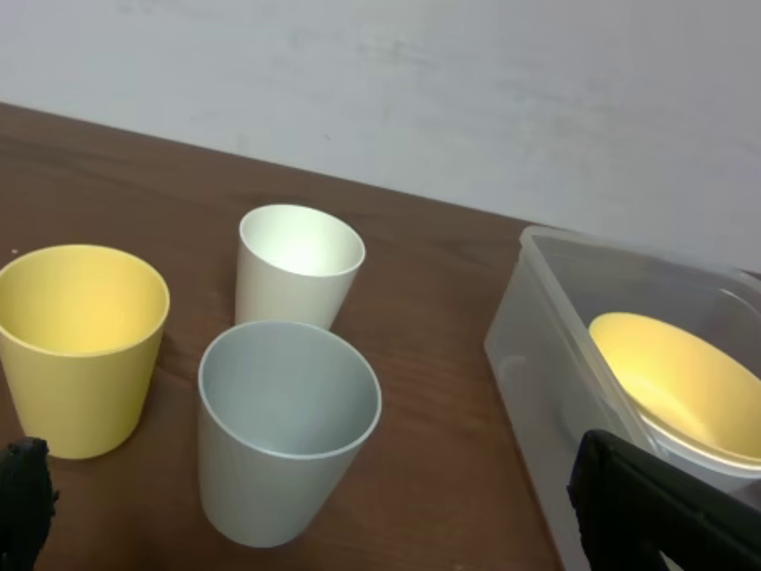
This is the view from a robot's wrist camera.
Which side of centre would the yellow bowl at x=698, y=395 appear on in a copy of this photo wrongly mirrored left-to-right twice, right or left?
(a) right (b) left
a
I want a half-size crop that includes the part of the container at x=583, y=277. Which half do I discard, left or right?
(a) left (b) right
a
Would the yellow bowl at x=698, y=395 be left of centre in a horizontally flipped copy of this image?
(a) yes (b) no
a
